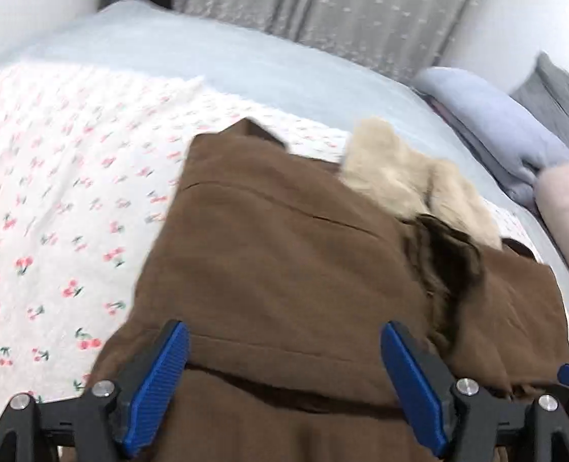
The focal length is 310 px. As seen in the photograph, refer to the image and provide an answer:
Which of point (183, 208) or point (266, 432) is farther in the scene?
point (183, 208)

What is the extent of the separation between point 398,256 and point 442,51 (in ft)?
7.955

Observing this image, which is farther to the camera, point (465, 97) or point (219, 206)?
point (465, 97)

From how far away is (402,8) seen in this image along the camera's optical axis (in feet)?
5.511

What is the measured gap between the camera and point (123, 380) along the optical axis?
0.071m

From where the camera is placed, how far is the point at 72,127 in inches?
11.68

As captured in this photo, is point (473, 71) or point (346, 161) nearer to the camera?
point (346, 161)

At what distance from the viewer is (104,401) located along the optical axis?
62 mm

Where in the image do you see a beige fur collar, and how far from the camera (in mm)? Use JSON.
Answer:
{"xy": [404, 173], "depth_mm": 380}

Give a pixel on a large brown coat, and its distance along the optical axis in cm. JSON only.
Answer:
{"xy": [287, 254], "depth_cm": 20.2}

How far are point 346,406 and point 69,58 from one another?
75.1 centimetres

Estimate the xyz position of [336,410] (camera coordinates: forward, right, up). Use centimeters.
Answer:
(15.9, 3.1, -10.4)

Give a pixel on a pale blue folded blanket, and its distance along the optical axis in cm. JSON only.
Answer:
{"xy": [490, 127], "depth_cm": 77.3}

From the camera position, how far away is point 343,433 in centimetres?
15.0

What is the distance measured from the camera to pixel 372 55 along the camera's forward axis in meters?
1.951

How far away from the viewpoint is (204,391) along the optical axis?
5.49 inches

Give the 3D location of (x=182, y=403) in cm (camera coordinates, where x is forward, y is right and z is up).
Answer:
(13.0, -5.0, -8.4)

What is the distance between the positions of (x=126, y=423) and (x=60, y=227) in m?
0.209

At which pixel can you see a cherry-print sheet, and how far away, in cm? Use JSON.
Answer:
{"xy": [18, 229], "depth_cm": 18.6}

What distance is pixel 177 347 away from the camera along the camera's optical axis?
97mm

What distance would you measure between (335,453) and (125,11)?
1.408m
